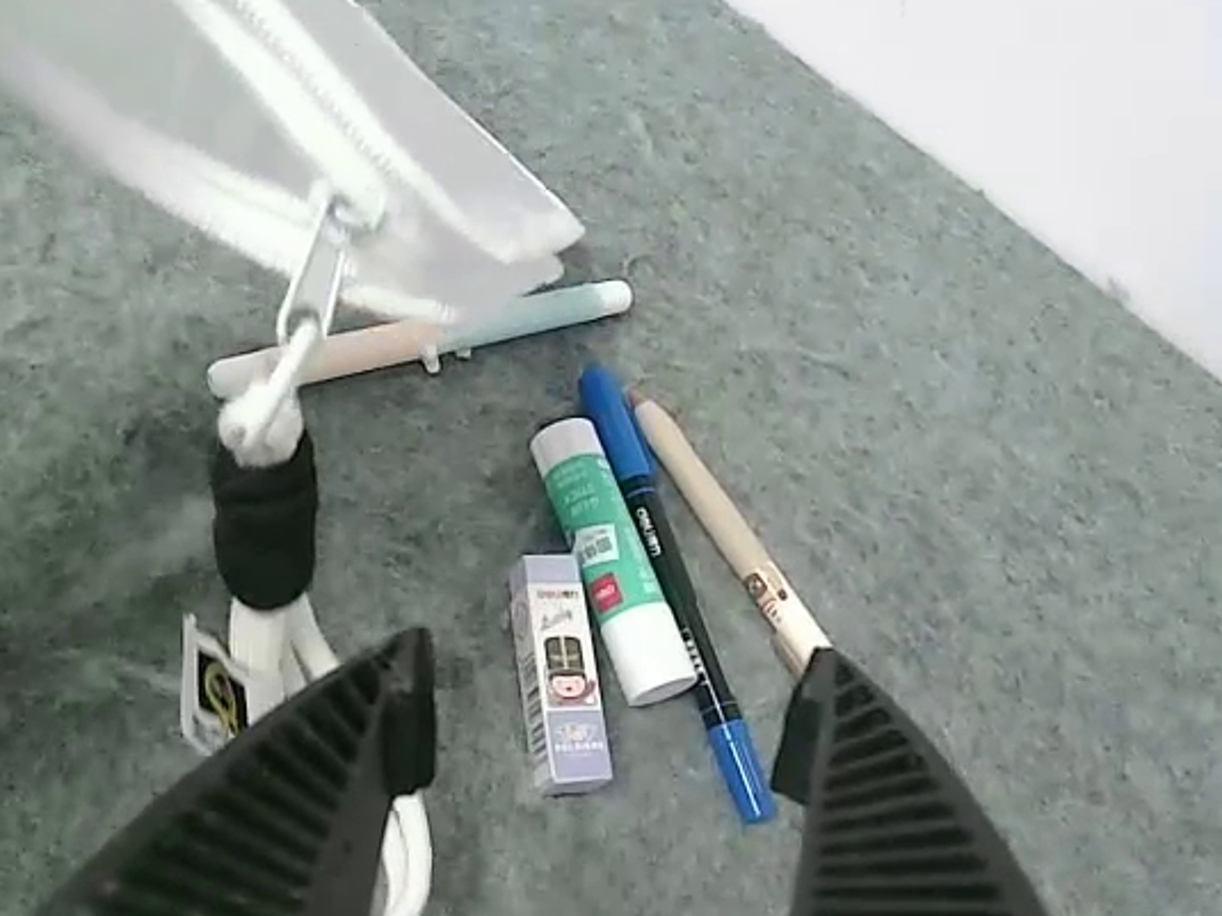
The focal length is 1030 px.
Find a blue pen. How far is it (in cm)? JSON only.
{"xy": [604, 400], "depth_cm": 31.6}
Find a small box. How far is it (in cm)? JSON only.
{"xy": [558, 677], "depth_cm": 25.7}
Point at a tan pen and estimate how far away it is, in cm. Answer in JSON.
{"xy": [796, 631], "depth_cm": 29.0}
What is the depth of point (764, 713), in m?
0.280
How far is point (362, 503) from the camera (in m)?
0.284
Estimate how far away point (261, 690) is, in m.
0.238
